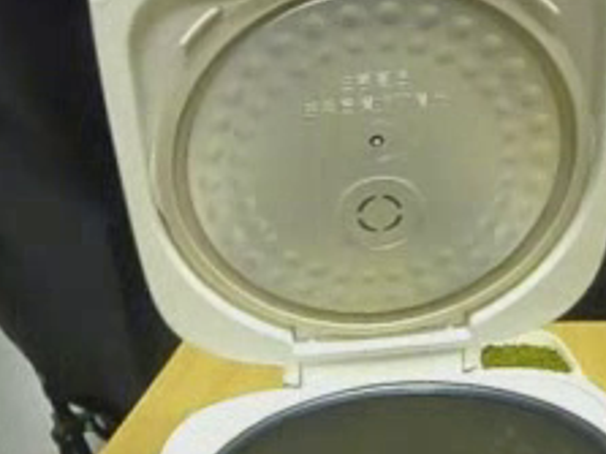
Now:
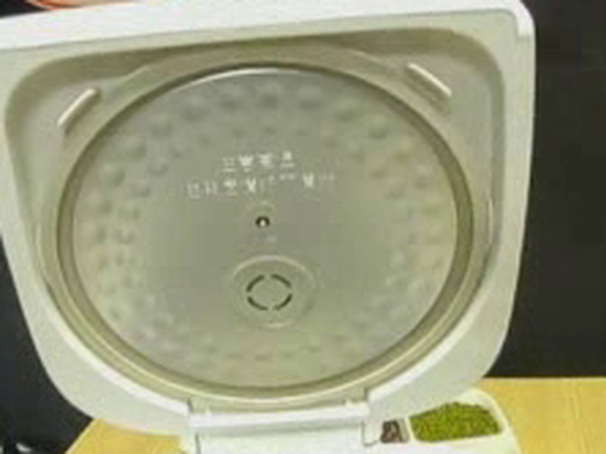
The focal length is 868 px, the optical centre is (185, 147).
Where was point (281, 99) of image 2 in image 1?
[398, 17]
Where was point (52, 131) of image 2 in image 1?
[173, 51]
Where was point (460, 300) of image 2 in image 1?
[559, 222]
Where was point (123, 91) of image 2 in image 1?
[245, 10]
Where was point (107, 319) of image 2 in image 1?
[216, 245]
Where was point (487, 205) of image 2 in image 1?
[590, 125]
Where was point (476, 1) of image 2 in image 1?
out of view
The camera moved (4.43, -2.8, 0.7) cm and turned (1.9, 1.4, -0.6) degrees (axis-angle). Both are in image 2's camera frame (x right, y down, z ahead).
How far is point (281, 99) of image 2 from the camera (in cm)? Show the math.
In image 1: (398, 17)
Lens distortion: too large to triangulate
Depth ≈ 36.3 cm
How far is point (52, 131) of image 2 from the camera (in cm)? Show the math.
In image 1: (173, 51)
Lens distortion: too large to triangulate
Depth ≈ 38.2 cm
